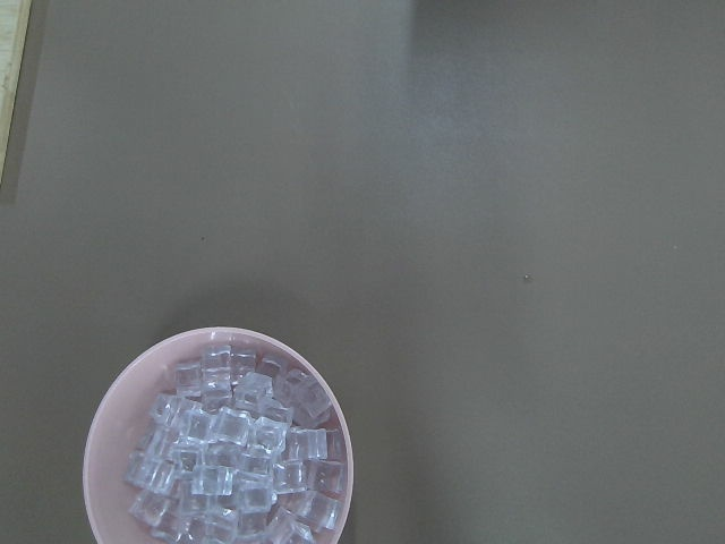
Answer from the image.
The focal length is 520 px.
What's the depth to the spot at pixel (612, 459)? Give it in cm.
42.5

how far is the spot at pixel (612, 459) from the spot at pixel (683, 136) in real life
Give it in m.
0.285

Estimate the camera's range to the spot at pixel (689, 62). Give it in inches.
18.5

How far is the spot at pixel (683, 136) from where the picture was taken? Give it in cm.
46.0

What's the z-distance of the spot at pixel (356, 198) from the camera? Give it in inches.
19.2

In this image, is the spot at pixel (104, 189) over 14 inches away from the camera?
yes

